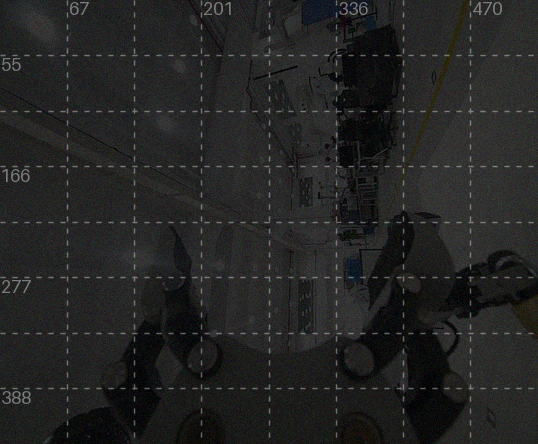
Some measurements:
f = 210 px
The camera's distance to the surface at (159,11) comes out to 3.7 m.
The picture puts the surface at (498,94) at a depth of 0.3 m.
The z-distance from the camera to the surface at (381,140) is 4.2 m.
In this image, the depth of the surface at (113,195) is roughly 3.2 m.
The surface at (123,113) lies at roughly 3.3 m from the camera.
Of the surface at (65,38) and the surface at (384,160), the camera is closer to the surface at (65,38).
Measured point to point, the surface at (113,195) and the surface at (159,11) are 3.7 m apart.
